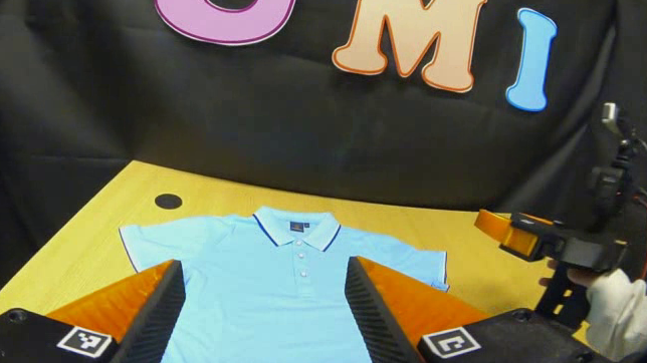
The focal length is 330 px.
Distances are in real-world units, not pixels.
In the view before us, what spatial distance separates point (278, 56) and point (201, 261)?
0.422 metres

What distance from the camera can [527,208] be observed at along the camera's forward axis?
2.716ft

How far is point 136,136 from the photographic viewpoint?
1.941 feet

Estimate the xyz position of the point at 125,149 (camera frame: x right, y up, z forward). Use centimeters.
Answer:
(-42.6, 6.5, 59.6)

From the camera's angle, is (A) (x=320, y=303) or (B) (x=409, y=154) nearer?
(A) (x=320, y=303)

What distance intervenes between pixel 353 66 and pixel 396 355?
0.564m

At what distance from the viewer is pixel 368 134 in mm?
646

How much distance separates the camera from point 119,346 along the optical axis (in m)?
0.074

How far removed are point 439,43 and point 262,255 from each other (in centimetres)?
54.9

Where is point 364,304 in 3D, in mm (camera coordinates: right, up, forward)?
(20, -62, 133)

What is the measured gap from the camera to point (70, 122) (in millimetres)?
511

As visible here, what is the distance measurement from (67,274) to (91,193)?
1.173 ft

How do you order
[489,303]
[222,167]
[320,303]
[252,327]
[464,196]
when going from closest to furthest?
[252,327] → [320,303] → [489,303] → [222,167] → [464,196]

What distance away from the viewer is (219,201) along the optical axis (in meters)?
0.588

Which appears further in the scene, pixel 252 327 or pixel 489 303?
pixel 489 303

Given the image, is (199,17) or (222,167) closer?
(199,17)

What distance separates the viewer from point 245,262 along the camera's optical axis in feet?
1.499

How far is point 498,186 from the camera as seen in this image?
2.541ft

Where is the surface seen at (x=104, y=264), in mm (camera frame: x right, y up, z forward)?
(-291, -146, 358)

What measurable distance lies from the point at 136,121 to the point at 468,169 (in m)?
0.763

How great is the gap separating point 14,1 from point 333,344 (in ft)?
3.018

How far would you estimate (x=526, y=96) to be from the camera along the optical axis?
0.643 meters

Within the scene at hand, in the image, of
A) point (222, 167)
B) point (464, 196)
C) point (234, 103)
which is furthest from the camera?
point (464, 196)
